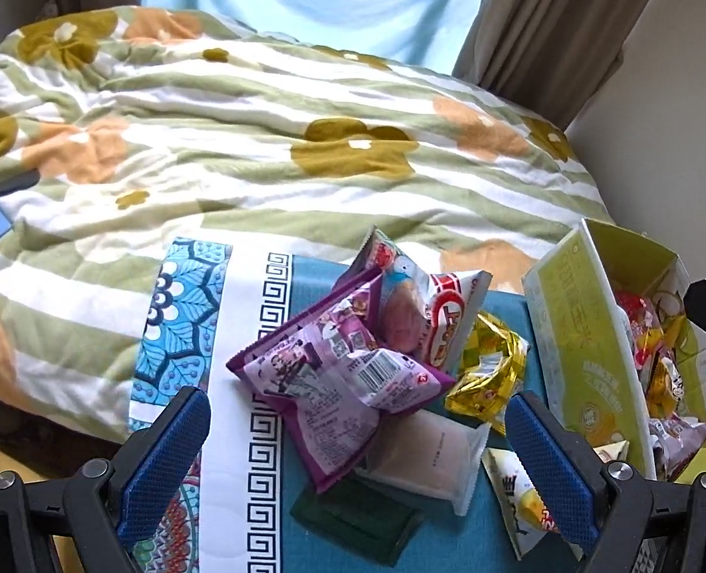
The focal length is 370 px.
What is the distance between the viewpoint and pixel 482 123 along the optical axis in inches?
34.23

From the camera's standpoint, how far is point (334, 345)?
236 millimetres

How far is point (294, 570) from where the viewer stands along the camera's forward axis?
215 millimetres

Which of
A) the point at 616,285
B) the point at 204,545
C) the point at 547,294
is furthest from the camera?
the point at 616,285

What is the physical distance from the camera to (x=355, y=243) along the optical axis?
59.8 centimetres

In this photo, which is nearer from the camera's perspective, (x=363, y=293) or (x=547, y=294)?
(x=363, y=293)

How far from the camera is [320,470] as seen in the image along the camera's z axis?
9.78 inches

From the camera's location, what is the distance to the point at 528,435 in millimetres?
92

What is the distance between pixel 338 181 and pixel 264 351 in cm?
45.5

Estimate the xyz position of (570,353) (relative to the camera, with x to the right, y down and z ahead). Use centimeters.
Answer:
(21.1, 6.5, 31.3)

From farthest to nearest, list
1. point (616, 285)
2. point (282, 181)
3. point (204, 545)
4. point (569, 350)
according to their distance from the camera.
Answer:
point (282, 181), point (616, 285), point (569, 350), point (204, 545)

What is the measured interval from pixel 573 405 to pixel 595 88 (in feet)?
4.512

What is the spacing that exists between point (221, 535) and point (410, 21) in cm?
149.7

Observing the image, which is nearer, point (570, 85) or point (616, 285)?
point (616, 285)

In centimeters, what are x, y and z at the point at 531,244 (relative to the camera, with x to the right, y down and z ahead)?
(38.8, -9.1, 74.0)

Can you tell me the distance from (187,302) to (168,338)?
0.037 metres

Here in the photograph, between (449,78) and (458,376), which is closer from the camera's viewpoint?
(458,376)

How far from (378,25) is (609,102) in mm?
910

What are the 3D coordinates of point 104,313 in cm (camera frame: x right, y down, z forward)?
(-36.4, 3.9, 45.5)

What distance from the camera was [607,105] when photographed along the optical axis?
102.7 cm

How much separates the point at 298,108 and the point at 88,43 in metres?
0.616

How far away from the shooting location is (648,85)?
2.676 ft

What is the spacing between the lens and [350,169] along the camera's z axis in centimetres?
68.6
